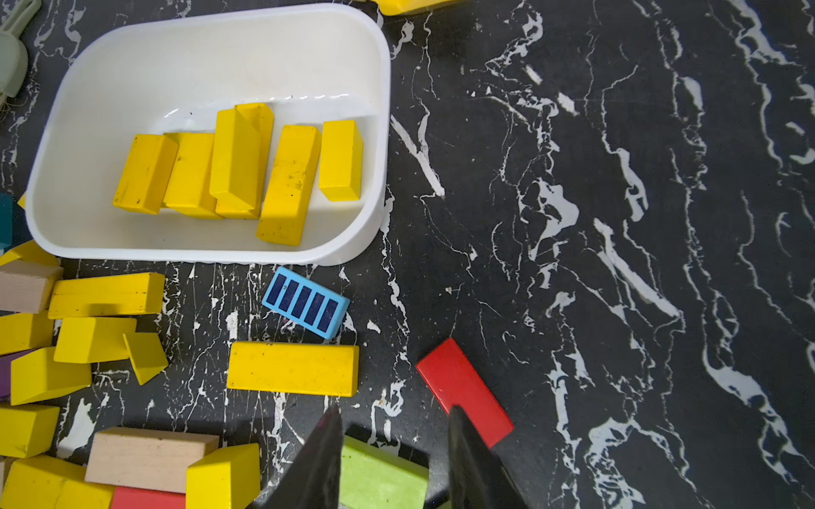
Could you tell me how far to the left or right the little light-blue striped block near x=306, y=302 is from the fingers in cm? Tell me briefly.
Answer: It's 6.5 centimeters left.
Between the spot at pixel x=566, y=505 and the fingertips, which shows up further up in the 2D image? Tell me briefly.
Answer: In the 2D image, the fingertips appear further up.
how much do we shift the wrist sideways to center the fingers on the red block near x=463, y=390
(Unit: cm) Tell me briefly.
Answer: 4.1 centimeters right or so.
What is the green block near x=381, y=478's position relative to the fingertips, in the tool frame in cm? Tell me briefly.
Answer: Roughly 0.9 centimeters left, 10.1 centimeters down and 3.7 centimeters forward.
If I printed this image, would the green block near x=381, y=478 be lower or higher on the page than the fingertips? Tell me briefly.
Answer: In the image, the green block near x=381, y=478 appears lower than the fingertips.
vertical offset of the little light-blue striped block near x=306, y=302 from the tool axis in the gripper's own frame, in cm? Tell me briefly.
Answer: Go 2.9 centimeters down.
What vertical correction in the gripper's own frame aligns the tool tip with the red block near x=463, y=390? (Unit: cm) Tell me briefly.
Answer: Shift 5.9 centimeters down.
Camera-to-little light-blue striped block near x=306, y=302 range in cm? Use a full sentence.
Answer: The little light-blue striped block near x=306, y=302 sits about 20.3 centimeters away.
